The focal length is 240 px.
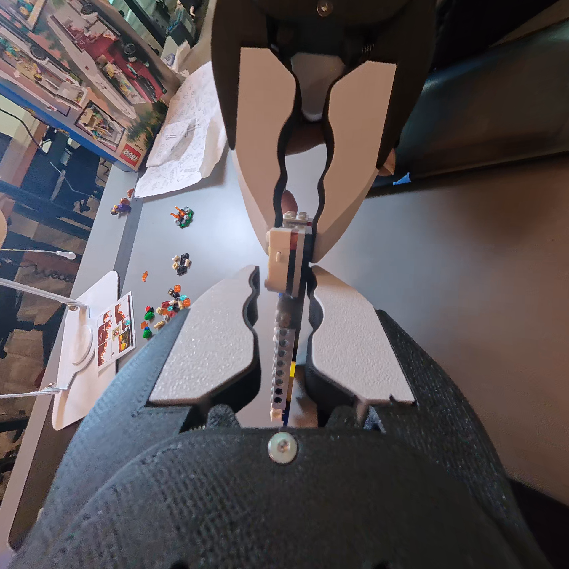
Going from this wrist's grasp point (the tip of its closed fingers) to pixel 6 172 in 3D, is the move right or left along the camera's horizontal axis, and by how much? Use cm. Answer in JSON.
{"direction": "left", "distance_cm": 157.5}

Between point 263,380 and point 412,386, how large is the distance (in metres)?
0.180

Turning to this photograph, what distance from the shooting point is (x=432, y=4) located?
0.316ft

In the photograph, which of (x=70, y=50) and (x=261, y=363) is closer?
(x=261, y=363)

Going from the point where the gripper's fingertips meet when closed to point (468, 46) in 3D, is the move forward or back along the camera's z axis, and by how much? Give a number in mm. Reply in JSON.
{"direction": "forward", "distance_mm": 62}

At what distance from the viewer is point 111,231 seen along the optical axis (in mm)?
483

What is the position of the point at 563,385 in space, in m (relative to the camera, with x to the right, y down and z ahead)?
(0.156, 0.056, 0.134)

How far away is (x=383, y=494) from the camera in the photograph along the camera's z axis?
4.4 centimetres

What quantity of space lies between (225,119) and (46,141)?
228.8cm

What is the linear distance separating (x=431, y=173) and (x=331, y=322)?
0.179 meters

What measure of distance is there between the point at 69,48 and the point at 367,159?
1.858 feet

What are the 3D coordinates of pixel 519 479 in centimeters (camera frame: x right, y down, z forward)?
(13.0, 10.8, 13.2)

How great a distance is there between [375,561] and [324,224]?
112 millimetres

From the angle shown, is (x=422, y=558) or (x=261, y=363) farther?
(x=261, y=363)

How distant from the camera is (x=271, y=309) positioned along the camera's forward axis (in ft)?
0.800

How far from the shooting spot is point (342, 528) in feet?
0.131

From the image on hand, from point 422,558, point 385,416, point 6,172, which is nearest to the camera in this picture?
point 422,558

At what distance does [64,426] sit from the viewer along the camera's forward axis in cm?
35.8

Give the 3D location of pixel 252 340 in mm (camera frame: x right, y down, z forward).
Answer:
(-11, 19, 80)

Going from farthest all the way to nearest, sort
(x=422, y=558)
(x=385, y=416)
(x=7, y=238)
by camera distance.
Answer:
(x=7, y=238) → (x=385, y=416) → (x=422, y=558)

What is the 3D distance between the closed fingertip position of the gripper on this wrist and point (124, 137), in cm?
52.9

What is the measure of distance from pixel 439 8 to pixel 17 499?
2.624ft

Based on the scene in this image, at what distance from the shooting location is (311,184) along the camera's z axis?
26.4cm

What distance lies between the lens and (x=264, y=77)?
10.6 cm

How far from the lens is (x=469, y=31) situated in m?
0.203

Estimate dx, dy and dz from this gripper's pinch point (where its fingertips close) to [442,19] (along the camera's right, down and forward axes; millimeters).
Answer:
(134, -216, 58)

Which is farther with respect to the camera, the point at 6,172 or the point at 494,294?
the point at 6,172
